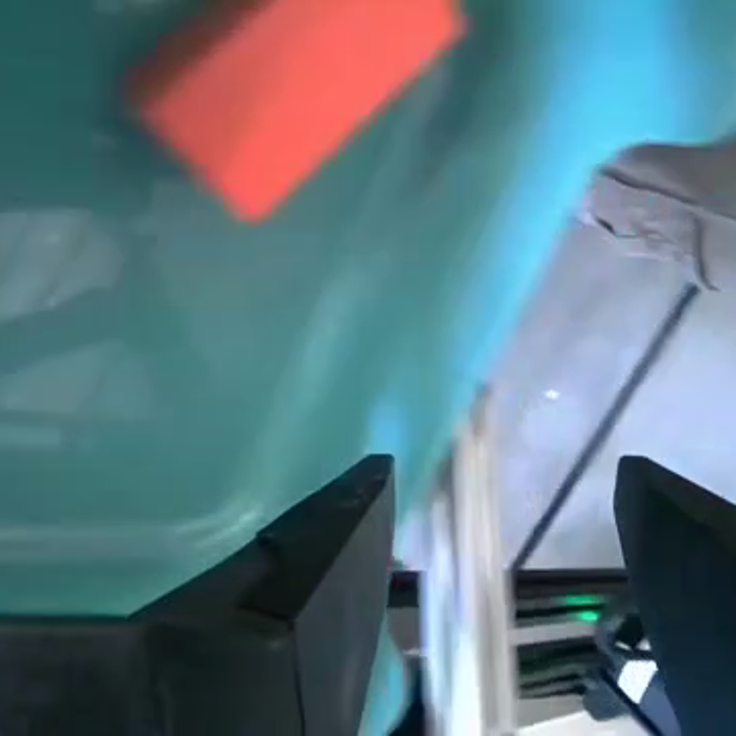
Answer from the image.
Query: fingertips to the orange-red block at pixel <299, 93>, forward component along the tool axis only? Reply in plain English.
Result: The fingertips would draw even with the orange-red block at pixel <299, 93> after a forward move of 0.04 m.
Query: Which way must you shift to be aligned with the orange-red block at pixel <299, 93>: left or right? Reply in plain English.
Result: In this image, the orange-red block at pixel <299, 93> sits on the gripper's left.
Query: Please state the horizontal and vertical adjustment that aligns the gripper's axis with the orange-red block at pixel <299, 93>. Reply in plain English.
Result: The in-plane displacement from the gripper axis to the orange-red block at pixel <299, 93> amounts to 0.04 m left and 0.06 m up.
